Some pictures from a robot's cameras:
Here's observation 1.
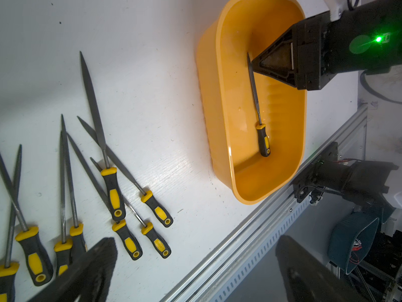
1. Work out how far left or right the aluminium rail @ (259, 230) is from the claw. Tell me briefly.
Approximately 14.2 cm to the right.
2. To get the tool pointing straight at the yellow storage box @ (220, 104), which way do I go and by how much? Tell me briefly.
About 2.6 cm to the right and 4.2 cm up.
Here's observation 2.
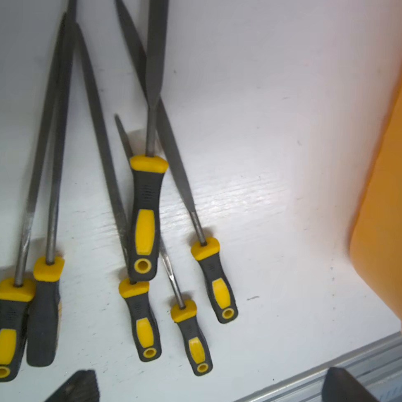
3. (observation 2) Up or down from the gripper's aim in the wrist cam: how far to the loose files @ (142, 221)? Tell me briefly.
Go 3.0 cm up.
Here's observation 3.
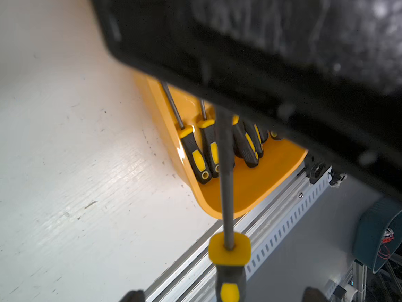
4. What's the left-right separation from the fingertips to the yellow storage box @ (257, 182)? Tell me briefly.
About 3.1 cm to the right, I think.
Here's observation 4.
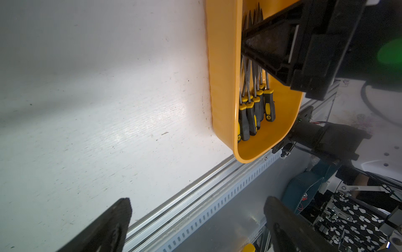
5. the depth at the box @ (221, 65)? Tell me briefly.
I'd estimate 16.4 cm.
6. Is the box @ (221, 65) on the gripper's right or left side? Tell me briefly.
The box @ (221, 65)? right.
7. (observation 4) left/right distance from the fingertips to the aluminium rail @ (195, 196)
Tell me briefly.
Around 0.7 cm to the left.
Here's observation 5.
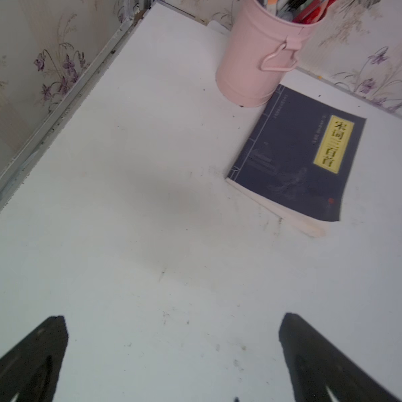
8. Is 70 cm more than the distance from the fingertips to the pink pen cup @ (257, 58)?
yes
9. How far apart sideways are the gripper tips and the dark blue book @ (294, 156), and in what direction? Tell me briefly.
Probably 16.7 cm to the right.
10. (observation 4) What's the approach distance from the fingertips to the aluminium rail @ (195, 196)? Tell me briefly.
Looks like 12.9 cm.
